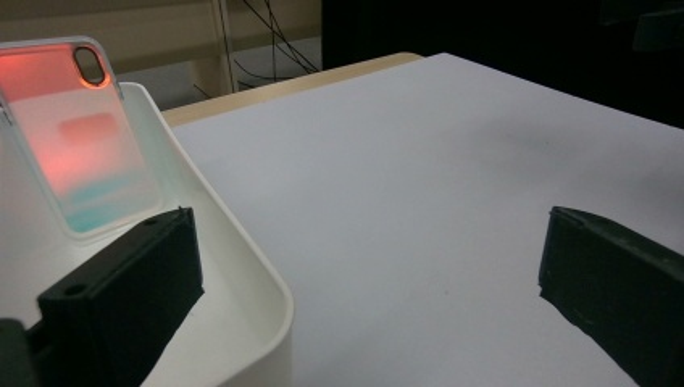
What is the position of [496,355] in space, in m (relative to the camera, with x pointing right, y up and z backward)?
(0.098, -0.103, -0.222)

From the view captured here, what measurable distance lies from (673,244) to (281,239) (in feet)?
1.110

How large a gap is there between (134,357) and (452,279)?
0.240 metres

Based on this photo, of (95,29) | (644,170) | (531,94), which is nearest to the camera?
(644,170)

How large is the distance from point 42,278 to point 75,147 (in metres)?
0.104

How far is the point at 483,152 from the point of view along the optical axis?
1.371 ft

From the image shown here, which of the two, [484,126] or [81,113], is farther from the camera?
[484,126]

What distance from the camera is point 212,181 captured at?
0.351 meters

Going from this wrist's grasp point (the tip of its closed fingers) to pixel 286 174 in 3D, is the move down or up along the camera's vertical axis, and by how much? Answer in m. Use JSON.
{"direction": "up", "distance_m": 0.028}

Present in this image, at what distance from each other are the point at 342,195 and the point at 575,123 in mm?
354

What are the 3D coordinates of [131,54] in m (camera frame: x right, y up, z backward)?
(-0.894, 0.597, -1.476)

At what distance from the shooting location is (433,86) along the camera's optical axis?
0.569 m

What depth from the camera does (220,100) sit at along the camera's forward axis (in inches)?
21.46

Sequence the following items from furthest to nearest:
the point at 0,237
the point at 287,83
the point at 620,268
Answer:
the point at 287,83 > the point at 0,237 > the point at 620,268

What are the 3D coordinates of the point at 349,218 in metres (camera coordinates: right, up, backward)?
(0.007, -0.022, -0.317)

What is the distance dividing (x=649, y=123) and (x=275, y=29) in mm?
1688

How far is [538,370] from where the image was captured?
0.709 feet

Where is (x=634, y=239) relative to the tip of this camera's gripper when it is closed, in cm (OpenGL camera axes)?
(5.0, -0.2, 4.2)

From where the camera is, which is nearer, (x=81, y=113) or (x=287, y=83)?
(x=81, y=113)

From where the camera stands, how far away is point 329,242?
11.53 inches

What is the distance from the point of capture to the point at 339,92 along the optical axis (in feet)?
1.756

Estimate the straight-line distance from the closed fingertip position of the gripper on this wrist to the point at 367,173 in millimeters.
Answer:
263

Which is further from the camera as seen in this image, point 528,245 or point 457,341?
point 528,245

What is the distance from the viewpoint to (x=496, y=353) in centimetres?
22.3

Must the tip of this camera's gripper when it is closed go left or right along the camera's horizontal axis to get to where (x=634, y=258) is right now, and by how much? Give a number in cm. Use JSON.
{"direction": "right", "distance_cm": 4.7}

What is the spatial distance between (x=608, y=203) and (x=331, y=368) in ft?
1.043

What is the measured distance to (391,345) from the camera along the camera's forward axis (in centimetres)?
22.5
